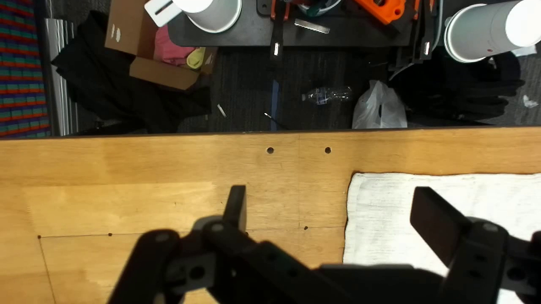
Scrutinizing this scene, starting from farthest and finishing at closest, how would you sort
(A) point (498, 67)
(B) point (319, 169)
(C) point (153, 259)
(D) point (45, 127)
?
1. (D) point (45, 127)
2. (A) point (498, 67)
3. (B) point (319, 169)
4. (C) point (153, 259)

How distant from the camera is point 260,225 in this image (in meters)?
0.465

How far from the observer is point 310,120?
1.431 m

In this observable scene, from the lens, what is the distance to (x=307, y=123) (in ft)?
4.699

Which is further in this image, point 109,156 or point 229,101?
point 229,101

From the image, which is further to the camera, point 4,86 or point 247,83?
point 247,83

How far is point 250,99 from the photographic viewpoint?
4.598ft

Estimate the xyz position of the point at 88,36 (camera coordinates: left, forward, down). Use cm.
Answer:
(67.4, 114.0, -43.2)

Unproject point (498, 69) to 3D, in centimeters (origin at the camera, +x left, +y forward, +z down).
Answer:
(-69.5, 95.3, -25.7)

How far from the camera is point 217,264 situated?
0.113 metres

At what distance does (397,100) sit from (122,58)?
1062 millimetres

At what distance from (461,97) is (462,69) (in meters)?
0.088

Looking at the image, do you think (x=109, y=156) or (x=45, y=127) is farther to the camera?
(x=45, y=127)

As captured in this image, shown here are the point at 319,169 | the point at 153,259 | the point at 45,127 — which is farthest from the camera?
the point at 45,127

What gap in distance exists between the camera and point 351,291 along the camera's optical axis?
0.083 m

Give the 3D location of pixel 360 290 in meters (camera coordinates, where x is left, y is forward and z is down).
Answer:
(-0.024, 0.085, 0.038)

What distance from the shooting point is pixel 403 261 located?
0.480 meters

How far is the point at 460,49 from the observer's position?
513mm

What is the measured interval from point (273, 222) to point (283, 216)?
0.69 inches

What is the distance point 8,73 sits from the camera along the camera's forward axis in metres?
0.994

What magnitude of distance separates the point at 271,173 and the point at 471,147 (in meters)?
0.285

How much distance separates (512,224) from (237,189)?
497mm

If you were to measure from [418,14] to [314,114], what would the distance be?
0.939m
